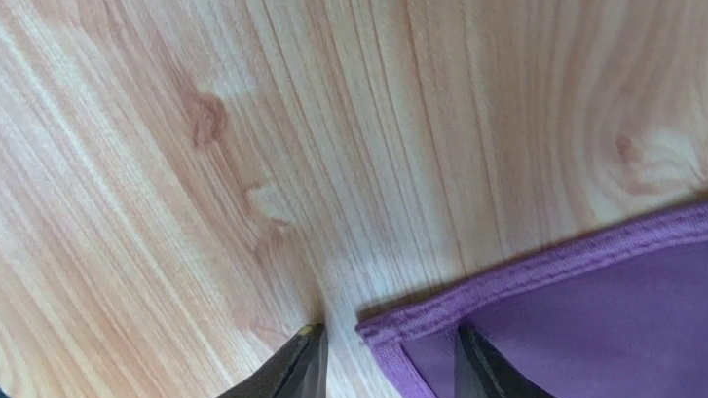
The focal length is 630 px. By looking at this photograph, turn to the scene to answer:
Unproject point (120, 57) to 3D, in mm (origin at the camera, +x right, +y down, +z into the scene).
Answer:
(-39, -23, 111)

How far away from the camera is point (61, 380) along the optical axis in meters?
0.17

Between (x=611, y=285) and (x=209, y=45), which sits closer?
(x=209, y=45)

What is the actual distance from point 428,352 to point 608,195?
0.06m

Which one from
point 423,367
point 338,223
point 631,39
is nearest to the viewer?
point 631,39

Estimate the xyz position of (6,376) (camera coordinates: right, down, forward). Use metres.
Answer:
(-0.091, 0.047, 0.167)

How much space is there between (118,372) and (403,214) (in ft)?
0.29

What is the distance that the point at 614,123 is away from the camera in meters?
0.11

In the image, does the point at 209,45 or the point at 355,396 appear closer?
the point at 209,45

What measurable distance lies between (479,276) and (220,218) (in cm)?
5.6

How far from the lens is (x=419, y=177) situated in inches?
4.82

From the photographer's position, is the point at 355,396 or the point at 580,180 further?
the point at 355,396

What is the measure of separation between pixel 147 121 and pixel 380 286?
59 mm

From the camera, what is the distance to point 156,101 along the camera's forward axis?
116mm

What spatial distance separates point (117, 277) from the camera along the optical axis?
0.14 meters

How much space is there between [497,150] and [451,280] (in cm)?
3.5

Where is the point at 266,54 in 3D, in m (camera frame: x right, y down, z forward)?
(-0.014, -0.024, 0.110)

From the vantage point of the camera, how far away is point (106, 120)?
0.12 meters

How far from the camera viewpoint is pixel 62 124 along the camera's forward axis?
12.0cm

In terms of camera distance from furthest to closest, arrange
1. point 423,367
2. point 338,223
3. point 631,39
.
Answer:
point 423,367 → point 338,223 → point 631,39

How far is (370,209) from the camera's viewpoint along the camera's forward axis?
128 millimetres

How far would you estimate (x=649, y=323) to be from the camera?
141mm

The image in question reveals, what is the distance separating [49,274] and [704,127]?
0.453 feet
